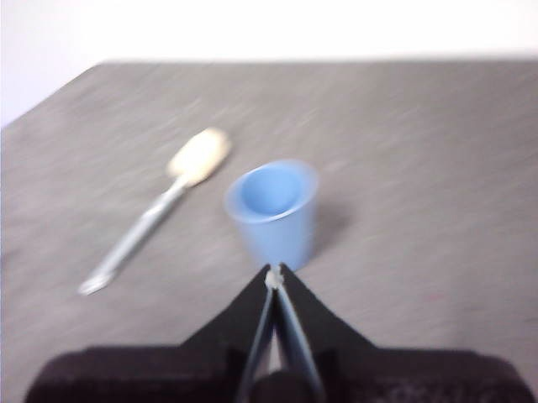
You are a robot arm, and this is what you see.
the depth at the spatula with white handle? approx. 22.2 inches
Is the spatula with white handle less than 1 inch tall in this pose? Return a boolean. false
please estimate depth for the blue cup approx. 16.7 inches
